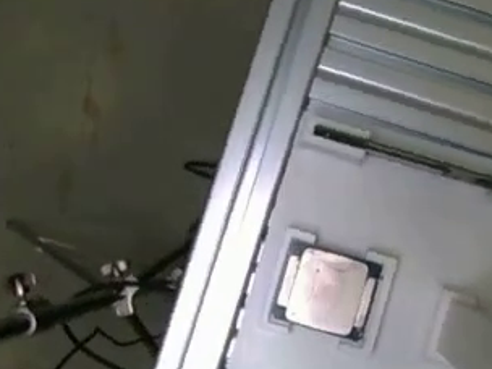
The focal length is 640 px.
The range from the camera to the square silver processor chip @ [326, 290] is 35 centimetres.
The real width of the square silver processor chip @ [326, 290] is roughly 5 centimetres.
